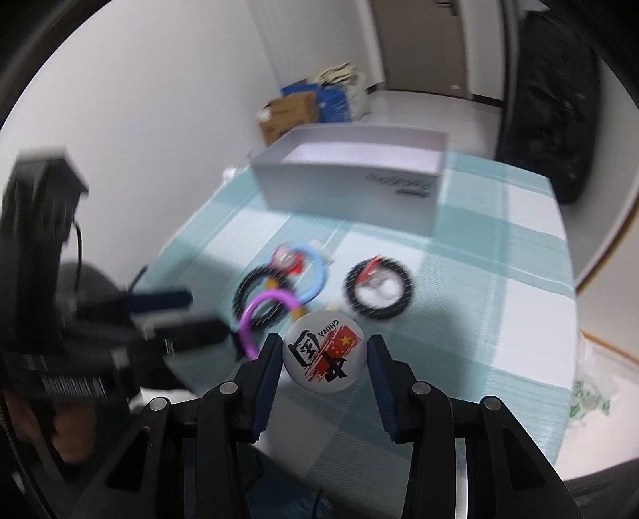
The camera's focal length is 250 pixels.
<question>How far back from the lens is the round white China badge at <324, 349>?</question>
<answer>11.5 centimetres</answer>
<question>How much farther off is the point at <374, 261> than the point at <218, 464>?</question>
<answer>12.7 centimetres</answer>
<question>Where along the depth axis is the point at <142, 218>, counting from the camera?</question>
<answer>76.3 centimetres</answer>
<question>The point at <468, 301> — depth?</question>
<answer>15.3 centimetres</answer>
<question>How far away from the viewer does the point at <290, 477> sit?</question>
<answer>11.0 centimetres</answer>
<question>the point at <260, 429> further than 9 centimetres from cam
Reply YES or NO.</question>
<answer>NO</answer>
